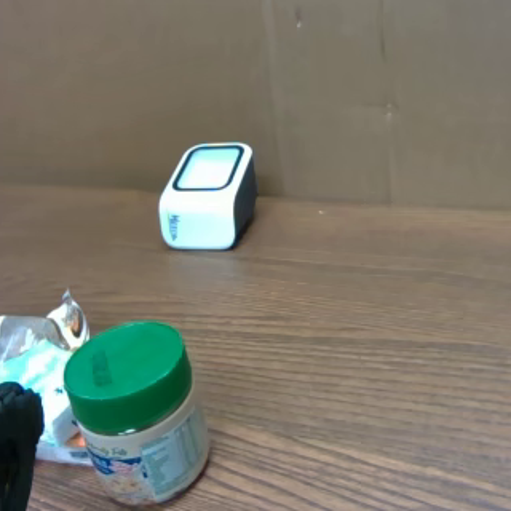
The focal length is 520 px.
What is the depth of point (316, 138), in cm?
65.6
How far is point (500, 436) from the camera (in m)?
0.31
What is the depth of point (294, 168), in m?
0.69
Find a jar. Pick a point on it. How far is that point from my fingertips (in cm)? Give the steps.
Where the fingertips would meet: at (304, 411), depth ≈ 9.5 cm
Jar: at (130, 388), depth ≈ 26.2 cm
Ahead = object depth - fingertip depth = 26.2 - 9.5 = 16.7 cm
Right of the fingertips ≈ -8.9 cm
Down from the fingertips ≈ 5.0 cm
Straight-line distance = sqrt(ahead^2 + right^2 + down^2) = sqrt(16.7^2 + (-8.9)^2 + 5.0^2) = 19.6 cm
